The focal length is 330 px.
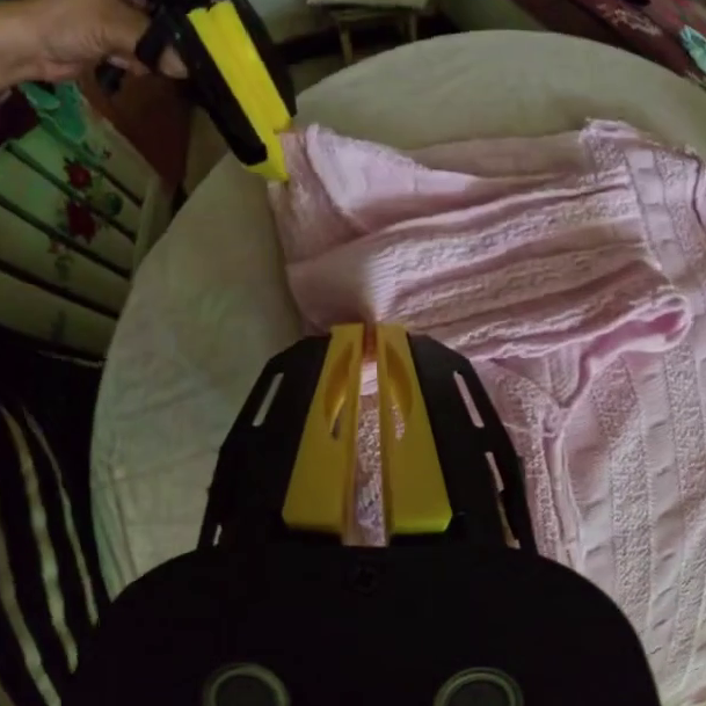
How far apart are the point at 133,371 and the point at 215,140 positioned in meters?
1.394

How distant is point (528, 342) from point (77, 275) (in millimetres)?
820

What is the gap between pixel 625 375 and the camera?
0.141 metres

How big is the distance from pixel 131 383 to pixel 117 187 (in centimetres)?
78.9

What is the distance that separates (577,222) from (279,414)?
193 millimetres

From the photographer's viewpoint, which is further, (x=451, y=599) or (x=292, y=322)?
(x=292, y=322)

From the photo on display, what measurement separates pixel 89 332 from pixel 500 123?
80.6cm

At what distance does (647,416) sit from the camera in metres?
0.133

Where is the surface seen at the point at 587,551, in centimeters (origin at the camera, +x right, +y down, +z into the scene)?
(12.3, 10.8, 12.8)

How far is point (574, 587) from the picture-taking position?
42mm

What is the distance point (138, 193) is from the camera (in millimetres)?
741

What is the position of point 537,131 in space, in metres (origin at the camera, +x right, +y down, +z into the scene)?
(0.139, -0.165, 0.187)

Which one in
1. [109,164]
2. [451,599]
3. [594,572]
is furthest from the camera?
[109,164]

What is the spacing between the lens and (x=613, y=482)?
13.2cm

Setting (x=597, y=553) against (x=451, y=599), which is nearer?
(x=451, y=599)

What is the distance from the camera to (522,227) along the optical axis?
0.160 m

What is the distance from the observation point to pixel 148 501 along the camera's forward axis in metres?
0.185

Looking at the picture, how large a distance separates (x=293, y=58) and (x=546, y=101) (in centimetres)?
156.0

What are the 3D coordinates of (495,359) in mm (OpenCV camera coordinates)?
(73, 4, 157)

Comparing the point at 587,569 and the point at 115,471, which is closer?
the point at 587,569

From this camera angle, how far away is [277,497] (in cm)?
6.5

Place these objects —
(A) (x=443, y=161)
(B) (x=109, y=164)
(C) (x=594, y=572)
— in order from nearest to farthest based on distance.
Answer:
(C) (x=594, y=572)
(A) (x=443, y=161)
(B) (x=109, y=164)

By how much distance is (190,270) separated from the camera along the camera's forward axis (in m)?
0.208
